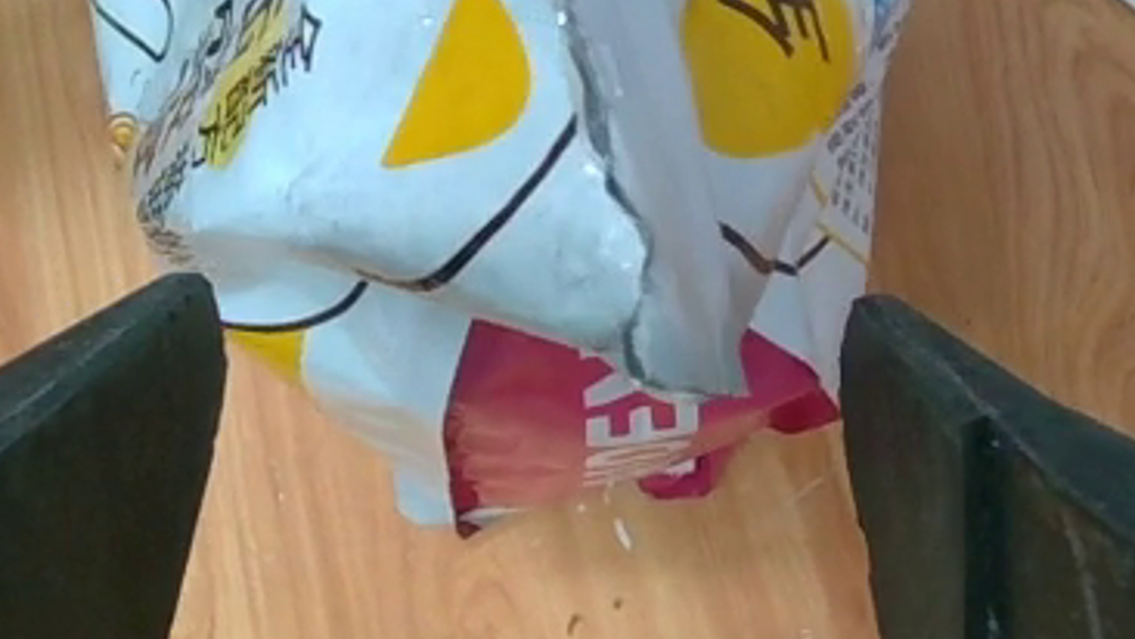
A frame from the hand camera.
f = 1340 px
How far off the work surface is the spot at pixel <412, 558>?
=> 0.000 m
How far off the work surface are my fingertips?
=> 0.224 m
